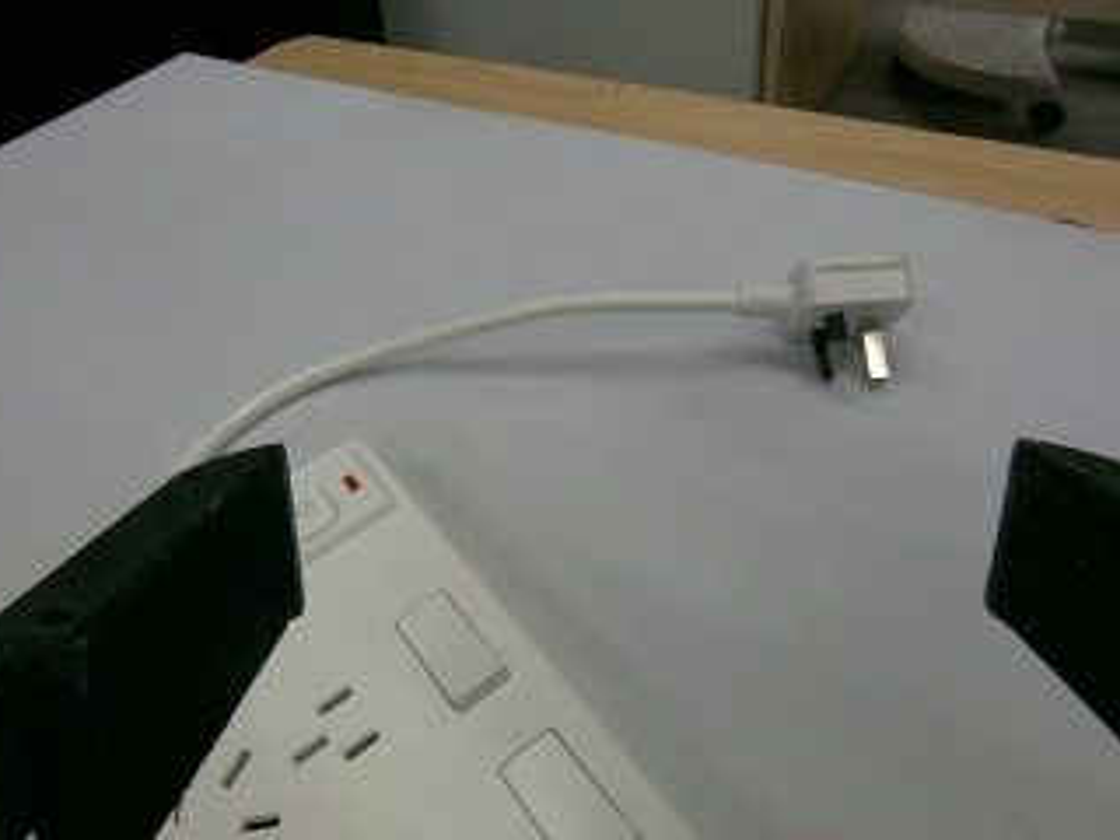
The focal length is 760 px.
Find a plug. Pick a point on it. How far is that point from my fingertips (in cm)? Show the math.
Where the fingertips would meet: at (636, 463), depth ≈ 11.2 cm
Plug: at (841, 299), depth ≈ 23.1 cm
Ahead = object depth - fingertip depth = 23.1 - 11.2 = 11.9 cm
Right of the fingertips ≈ 7.2 cm
Down from the fingertips ≈ -4.3 cm
Distance = sqrt(ahead^2 + right^2 + down^2) = sqrt(11.9^2 + 7.2^2 + (-4.3)^2) = 14.6 cm
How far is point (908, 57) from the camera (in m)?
1.57
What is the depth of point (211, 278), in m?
0.33
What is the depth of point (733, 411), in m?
0.24
